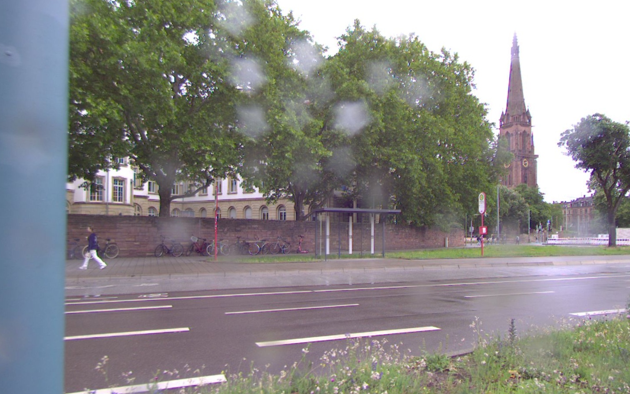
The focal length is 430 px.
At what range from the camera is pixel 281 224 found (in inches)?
1192

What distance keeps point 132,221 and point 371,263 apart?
43.8ft

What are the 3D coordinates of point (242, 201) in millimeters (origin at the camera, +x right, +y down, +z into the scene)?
(-10216, 603, 60788)

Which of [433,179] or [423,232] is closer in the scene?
[433,179]

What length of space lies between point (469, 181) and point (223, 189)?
1352 inches

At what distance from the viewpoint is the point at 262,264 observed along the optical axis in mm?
17789

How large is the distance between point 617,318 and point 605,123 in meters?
34.2

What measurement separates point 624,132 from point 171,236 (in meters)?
35.6

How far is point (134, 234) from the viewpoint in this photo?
77.2ft

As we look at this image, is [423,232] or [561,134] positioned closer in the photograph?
[561,134]

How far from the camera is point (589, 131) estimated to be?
35.3m

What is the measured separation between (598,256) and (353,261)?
1461cm

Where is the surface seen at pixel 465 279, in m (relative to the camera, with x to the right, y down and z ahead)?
(5.17, 2.71, 14.70)

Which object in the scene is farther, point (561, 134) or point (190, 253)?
point (561, 134)

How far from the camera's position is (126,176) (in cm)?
5117

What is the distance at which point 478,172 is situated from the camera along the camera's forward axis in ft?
148

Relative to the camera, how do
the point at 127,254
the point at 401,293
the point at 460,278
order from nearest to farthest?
1. the point at 401,293
2. the point at 460,278
3. the point at 127,254

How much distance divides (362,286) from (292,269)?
522cm

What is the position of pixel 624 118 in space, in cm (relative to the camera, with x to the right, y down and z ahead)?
(2483, -600, 3517)

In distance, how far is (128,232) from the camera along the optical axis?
76.5 feet

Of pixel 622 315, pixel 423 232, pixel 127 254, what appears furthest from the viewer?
pixel 423 232

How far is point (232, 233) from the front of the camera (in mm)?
27492

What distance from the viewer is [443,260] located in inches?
798
